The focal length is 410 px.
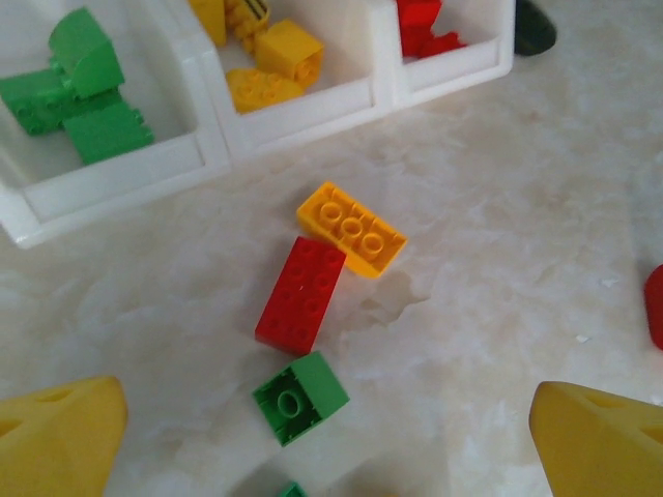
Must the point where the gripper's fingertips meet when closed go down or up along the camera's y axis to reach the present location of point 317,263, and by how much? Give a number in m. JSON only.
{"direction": "up", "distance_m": 0.028}

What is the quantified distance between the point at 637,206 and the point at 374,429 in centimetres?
27.7

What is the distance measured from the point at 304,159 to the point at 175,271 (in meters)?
0.118

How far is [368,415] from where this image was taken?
224mm

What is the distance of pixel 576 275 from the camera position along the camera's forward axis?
0.932 ft

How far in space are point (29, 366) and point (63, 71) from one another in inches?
6.66

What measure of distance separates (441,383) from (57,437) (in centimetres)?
20.7

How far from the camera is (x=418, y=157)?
12.18 inches

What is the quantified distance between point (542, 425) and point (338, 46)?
0.278m

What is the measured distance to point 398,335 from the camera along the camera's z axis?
0.247 m

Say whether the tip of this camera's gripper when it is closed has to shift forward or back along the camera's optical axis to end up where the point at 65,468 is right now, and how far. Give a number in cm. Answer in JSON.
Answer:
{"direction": "back", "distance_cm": 1.9}

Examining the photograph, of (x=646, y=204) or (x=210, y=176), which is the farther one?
(x=646, y=204)

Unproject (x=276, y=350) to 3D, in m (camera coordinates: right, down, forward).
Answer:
(-0.028, 0.056, 0.232)

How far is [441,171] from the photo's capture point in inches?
12.10

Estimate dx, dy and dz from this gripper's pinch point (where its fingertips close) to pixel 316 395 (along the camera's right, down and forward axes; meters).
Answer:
(-0.005, 0.035, 0.104)

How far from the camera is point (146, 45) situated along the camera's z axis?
27.9 cm

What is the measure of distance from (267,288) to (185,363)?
0.205ft

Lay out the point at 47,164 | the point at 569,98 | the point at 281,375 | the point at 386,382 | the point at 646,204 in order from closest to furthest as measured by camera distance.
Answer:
1. the point at 281,375
2. the point at 386,382
3. the point at 47,164
4. the point at 646,204
5. the point at 569,98

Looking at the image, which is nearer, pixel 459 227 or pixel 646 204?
pixel 459 227

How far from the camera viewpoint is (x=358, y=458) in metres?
0.215

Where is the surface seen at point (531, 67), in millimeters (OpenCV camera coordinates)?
(194, -172, 377)

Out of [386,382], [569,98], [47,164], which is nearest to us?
[386,382]

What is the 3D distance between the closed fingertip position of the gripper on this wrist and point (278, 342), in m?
0.127

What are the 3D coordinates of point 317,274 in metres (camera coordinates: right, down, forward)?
(-0.004, 0.013, 0.233)

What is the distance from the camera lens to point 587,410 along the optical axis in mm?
75

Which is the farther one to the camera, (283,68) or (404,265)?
(283,68)

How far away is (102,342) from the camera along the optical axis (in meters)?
0.220
